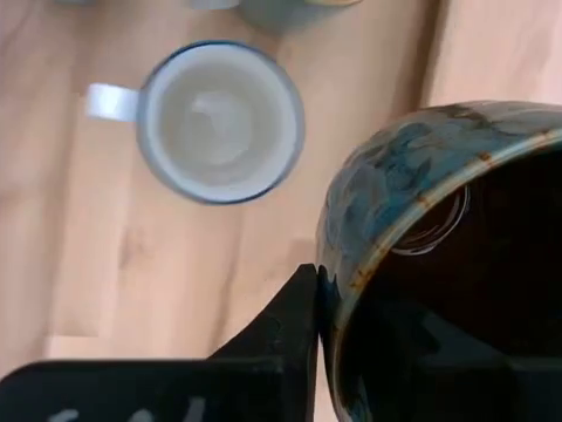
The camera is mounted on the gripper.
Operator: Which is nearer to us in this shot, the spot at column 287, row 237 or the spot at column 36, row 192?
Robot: the spot at column 36, row 192
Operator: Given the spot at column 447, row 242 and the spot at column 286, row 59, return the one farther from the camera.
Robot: the spot at column 286, row 59
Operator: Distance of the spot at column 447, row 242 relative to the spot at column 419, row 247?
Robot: around 1.1cm
